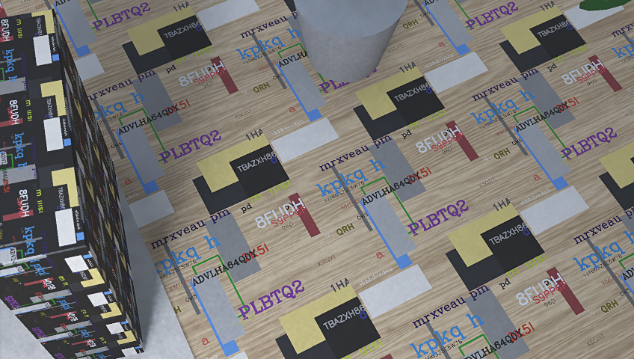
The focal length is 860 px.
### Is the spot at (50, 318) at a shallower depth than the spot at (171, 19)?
Yes

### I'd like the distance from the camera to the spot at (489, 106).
Along the camera's viewing axis, the spot at (489, 106) is 0.765 m out.

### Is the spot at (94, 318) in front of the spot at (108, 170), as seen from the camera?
Yes

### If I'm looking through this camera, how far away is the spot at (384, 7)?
The camera depth at the spot at (384, 7) is 0.703 m.

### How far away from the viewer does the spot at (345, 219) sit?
The camera depth at the spot at (345, 219) is 0.711 m.

